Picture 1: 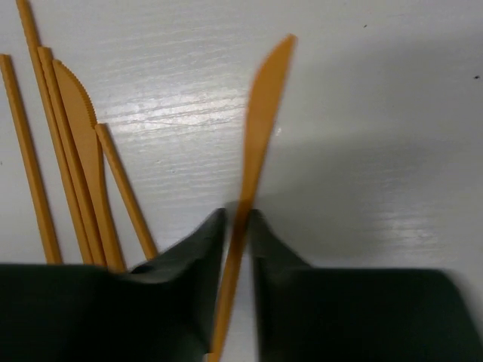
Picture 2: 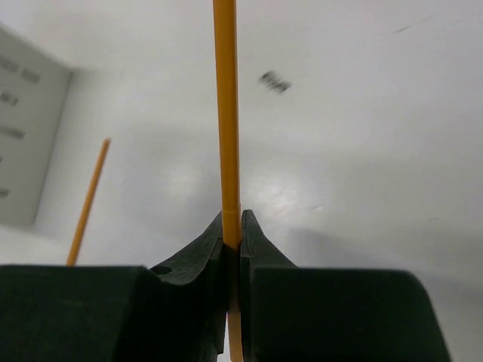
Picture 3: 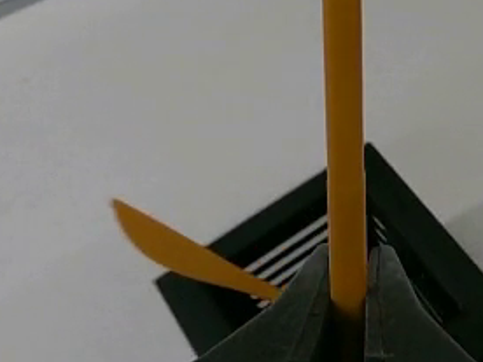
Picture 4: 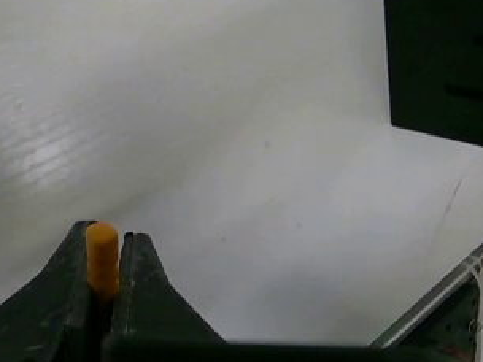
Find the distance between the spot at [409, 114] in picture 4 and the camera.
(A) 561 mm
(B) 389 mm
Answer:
B
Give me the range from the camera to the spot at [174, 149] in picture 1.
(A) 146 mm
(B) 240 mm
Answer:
A
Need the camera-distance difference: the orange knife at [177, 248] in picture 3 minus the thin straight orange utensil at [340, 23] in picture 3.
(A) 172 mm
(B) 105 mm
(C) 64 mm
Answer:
A
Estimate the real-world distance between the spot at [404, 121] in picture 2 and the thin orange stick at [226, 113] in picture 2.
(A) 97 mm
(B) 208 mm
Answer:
B
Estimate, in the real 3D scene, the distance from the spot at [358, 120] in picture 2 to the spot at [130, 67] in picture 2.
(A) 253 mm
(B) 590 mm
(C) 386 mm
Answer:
A
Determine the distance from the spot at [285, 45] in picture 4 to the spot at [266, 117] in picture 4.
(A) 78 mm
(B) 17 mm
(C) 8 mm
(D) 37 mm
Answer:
D
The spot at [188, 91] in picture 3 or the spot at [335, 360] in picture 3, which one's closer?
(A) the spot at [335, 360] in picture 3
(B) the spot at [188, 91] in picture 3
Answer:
A
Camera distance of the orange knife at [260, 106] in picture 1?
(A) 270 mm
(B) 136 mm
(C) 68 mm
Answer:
B
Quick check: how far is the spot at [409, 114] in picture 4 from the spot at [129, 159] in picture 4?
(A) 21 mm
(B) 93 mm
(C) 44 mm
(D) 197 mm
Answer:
D
